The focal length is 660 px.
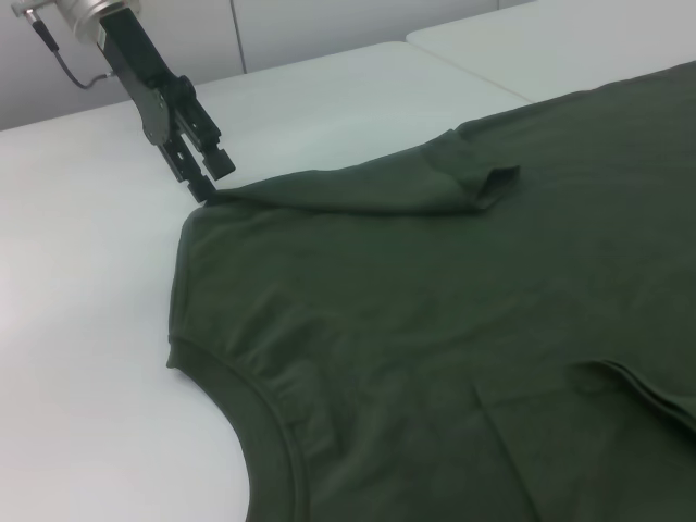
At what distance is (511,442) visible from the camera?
33.3 cm

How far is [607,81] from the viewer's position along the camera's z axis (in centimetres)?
71.8

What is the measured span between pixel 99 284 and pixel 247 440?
20.8 centimetres

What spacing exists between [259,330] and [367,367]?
3.13 inches

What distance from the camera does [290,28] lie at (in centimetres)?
91.1

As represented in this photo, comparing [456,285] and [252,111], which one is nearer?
[456,285]

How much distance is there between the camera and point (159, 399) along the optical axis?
1.273 feet

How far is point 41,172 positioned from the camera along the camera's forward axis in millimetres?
667

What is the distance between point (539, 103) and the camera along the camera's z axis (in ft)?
2.23

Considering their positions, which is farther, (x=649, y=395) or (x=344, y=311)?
(x=344, y=311)

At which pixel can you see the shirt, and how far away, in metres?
(435, 327), 0.410 metres

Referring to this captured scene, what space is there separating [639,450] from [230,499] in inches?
7.89

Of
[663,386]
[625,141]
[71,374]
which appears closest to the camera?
[663,386]

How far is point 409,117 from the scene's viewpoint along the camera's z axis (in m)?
0.69

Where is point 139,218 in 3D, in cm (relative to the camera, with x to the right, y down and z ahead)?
(-18.4, -3.9, 56.9)

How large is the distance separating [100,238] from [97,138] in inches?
8.90

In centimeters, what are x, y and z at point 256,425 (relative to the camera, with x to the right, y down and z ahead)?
(-5.3, 8.9, 36.0)

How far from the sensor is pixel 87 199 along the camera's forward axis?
608 mm
